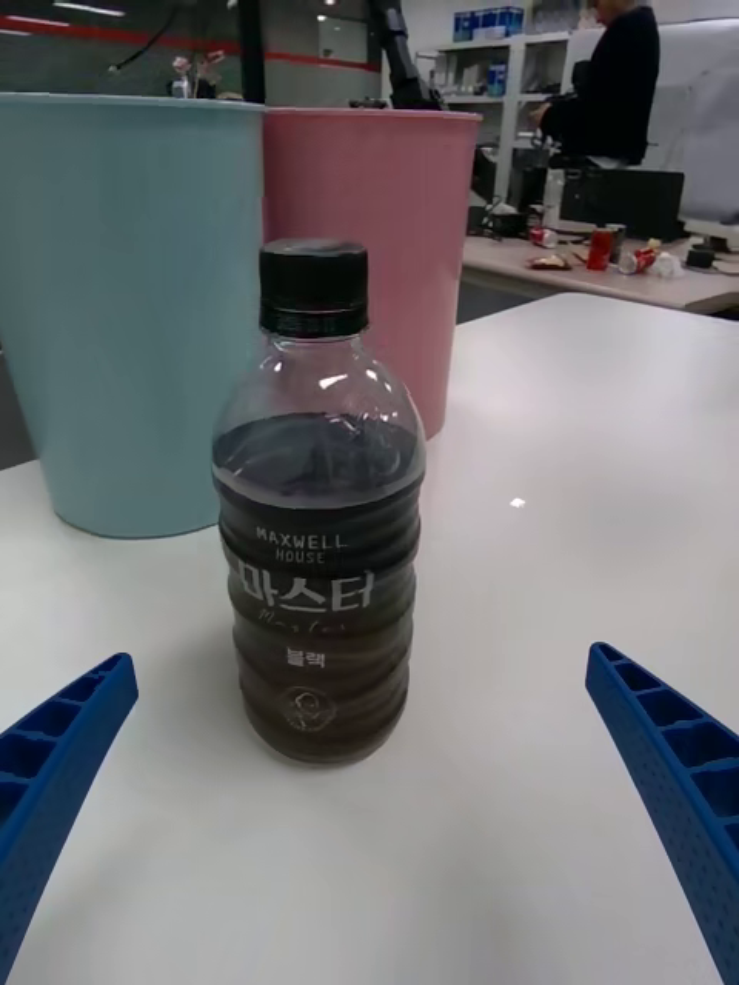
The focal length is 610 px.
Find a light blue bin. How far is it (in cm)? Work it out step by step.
Position in the image: (130, 288)
Edge pixels: (130, 99), (130, 536)
Span in the image = 536 − 99 = 437 px
True span ≈ 22.2 cm
Depth = focal length × true span / span in the image = 610 × 22.2 / 437 = 31.0 cm
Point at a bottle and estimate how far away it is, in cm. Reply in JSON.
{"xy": [319, 473], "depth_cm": 16.8}
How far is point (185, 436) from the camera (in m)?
0.34
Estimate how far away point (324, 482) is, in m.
0.17
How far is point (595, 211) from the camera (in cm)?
264.0
